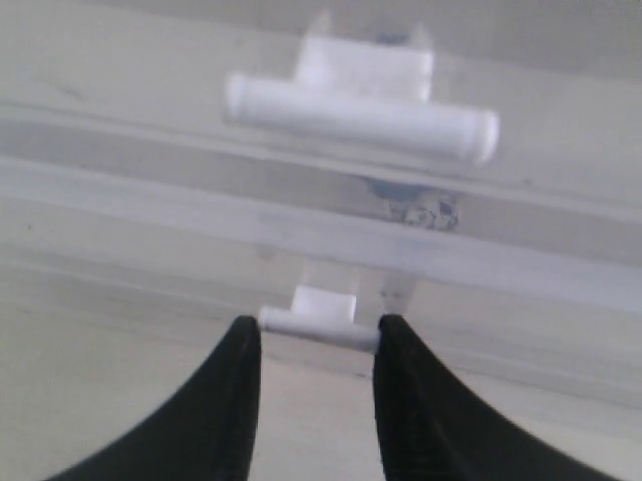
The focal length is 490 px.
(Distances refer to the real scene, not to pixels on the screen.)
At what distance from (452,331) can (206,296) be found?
0.078 metres

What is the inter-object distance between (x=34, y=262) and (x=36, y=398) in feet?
0.148

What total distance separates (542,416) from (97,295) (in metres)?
0.142

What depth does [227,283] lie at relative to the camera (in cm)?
15.8

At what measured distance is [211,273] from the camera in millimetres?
157

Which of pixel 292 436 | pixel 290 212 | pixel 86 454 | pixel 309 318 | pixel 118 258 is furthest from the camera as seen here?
pixel 118 258

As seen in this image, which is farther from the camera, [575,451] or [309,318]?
[575,451]

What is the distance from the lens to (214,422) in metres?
0.069

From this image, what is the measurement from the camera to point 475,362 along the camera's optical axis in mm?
152

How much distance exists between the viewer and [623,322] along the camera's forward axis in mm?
146

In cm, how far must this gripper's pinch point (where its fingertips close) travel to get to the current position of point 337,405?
4.1

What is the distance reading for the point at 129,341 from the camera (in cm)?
15.4

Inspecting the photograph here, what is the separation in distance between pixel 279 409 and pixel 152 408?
8.2 cm

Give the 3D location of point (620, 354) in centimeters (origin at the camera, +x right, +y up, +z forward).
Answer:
(9.0, -4.0, 14.9)

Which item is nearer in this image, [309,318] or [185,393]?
[185,393]

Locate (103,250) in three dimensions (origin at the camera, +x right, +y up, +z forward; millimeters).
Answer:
(-69, -9, 160)

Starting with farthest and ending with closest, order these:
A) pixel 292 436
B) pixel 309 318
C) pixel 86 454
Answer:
pixel 86 454
pixel 309 318
pixel 292 436

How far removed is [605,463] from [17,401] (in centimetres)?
16.8

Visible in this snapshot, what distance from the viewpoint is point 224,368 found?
8.3 cm

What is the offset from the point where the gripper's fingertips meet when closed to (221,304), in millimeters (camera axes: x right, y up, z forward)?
(-31, 5, 39)

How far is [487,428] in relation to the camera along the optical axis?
0.068m

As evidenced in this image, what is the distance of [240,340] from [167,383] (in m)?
0.067

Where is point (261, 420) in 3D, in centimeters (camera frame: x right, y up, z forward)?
(-0.9, -3.0, 7.5)

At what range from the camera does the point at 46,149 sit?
0.095m

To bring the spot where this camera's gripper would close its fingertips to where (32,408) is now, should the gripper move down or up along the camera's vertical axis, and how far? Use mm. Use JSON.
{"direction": "down", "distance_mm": 22}

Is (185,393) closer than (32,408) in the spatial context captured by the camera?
Yes

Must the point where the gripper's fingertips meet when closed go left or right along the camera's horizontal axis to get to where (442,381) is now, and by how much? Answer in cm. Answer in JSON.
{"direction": "right", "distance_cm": 2.1}
